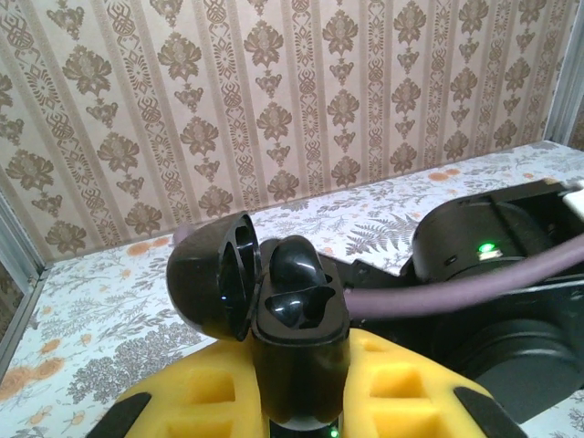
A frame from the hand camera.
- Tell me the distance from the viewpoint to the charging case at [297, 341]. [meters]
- Approx. 0.065 meters.
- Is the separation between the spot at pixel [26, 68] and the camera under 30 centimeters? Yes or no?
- No.
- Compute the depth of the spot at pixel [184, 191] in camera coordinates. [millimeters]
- Approx. 690 millimeters.
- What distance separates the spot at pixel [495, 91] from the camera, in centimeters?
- Approx. 79.4 centimeters.
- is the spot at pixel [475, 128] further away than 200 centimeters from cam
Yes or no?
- No.
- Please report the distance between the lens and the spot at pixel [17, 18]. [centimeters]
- Approx. 49.7 centimeters.
